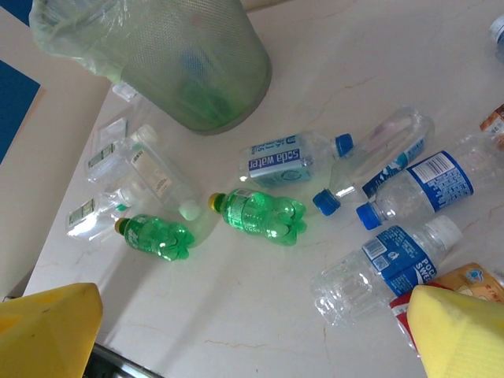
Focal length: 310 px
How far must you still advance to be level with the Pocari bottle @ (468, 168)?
21.7cm
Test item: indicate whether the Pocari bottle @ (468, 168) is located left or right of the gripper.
right
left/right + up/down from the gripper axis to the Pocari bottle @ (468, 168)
right 21.5cm; down 4.8cm
